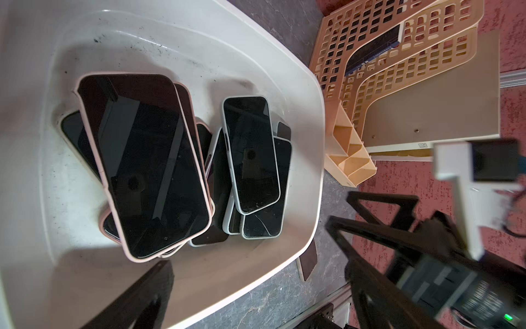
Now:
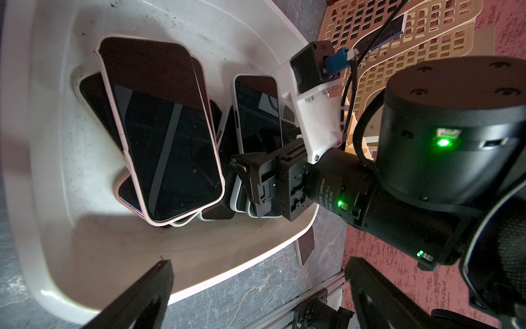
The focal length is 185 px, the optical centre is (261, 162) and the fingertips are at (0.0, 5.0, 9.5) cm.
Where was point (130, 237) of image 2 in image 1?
[117, 269]
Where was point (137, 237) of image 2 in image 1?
[124, 268]
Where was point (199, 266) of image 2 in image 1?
[190, 296]
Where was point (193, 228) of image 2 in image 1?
[184, 255]
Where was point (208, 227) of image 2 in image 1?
[200, 251]
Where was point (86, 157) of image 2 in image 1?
[70, 192]
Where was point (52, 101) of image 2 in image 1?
[33, 142]
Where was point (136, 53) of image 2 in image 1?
[116, 89]
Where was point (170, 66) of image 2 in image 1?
[152, 98]
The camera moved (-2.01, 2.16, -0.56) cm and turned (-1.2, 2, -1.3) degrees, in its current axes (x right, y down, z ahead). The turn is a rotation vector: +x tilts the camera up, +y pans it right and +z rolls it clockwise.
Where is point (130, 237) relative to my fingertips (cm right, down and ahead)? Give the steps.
In image 1: (117, 269)
Lens distortion: small
With the camera's turn undone = (117, 269) rotated by (1.2, -2, 1.3) degrees = (106, 263)
Parallax in y = 263 − 237 = 26 px
Pixels from centre = 263 − 162 = 101 px
Depth = (focal length × move down − pixels from centre × move ahead) ÷ parallax = (185 × 2.16 − 101 × (-0.56)) ÷ 26 = (399.6 − (-56.56)) ÷ 26 = 456.16 ÷ 26 = 17.5 cm
Right of the camera ≈ -12.4 cm
Down from the camera ≈ 6.7 cm
From the fingertips = (right, down, depth) − fingertips = (-12.4, 6.7, 17.5) − (0.0, 5.0, 9.5) = (-12.4, 1.7, 8.0) cm
Would closing now pinch that exact spot? no
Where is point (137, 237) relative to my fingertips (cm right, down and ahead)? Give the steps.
In image 1: (124, 268)
Lens distortion: small
With the camera's turn undone = (124, 268) rotated by (1.2, -2, 1.3) degrees = (113, 262)
Parallax in y = 262 − 237 = 25 px
Pixels from centre = 262 − 162 = 100 px
Depth = (focal length × move down − pixels from centre × move ahead) ÷ parallax = (185 × 2.16 − 100 × (-0.56)) ÷ 25 = (399.6 − (-56)) ÷ 25 = 455.6 ÷ 25 = 18.2 cm
Right of the camera ≈ -12.2 cm
Down from the camera ≈ 6.9 cm
From the fingertips = (right, down, depth) − fingertips = (-12.2, 6.9, 18.2) − (0.0, 5.0, 9.5) = (-12.2, 1.9, 8.7) cm
Would closing now pinch that exact spot? no
